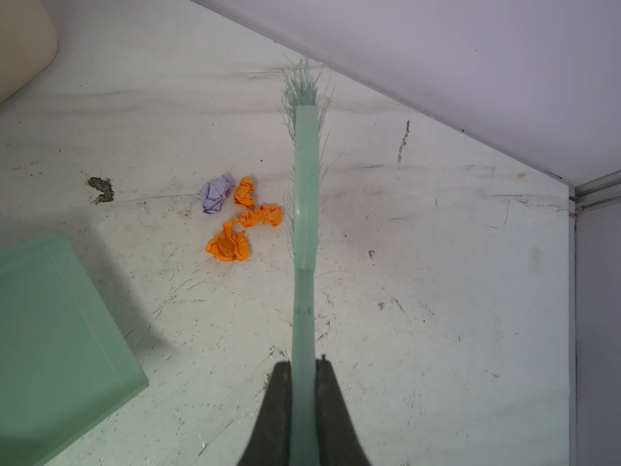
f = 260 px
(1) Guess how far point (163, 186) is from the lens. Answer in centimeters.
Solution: about 27.8 cm
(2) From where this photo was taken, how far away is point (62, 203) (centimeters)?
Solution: about 25.1 cm
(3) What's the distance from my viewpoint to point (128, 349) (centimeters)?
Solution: about 22.0 cm
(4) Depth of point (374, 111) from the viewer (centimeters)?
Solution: about 37.1 cm
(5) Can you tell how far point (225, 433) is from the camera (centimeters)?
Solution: about 24.0 cm
